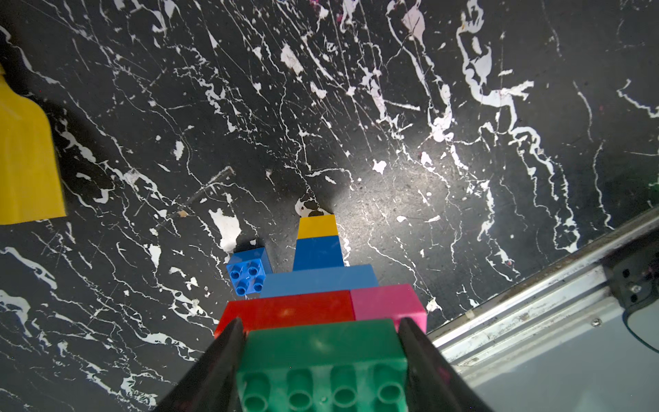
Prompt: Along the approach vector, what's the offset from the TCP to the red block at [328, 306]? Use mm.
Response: 11 millimetres

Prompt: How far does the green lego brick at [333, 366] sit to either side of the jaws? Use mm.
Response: Right: 4 millimetres

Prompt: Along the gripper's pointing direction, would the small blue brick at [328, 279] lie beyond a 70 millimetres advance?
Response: No

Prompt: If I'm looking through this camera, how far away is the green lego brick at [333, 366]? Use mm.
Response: 78 millimetres

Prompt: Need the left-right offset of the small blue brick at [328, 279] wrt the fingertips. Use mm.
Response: Right: 3 millimetres

